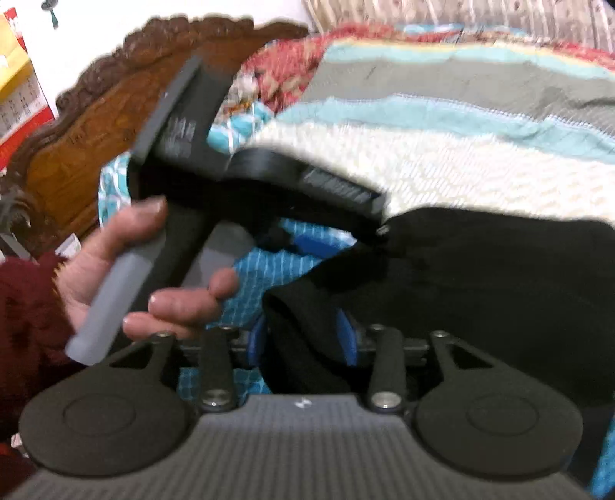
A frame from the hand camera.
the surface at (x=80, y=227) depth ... 84 centimetres
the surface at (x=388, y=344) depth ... 8 centimetres
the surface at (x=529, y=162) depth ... 36 centimetres
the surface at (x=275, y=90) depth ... 87 centimetres
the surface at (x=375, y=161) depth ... 51 centimetres
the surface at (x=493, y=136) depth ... 42 centimetres
